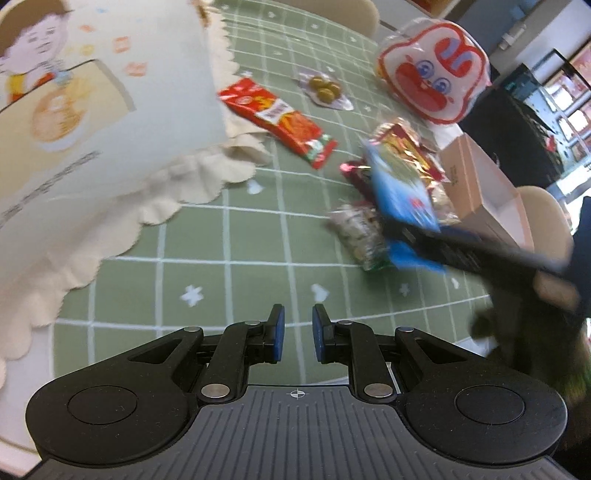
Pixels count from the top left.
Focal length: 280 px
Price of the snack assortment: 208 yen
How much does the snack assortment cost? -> 208 yen
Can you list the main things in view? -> A black gripper, a green checked tablecloth, several snack packets, a cardboard box and a cartoon-face package are in view.
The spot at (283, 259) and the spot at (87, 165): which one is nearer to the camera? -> spot at (87, 165)
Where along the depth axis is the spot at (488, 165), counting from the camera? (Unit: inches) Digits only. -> 16.6
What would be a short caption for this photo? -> Gripper above a table with snack packets
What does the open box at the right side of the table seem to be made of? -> Cardboard
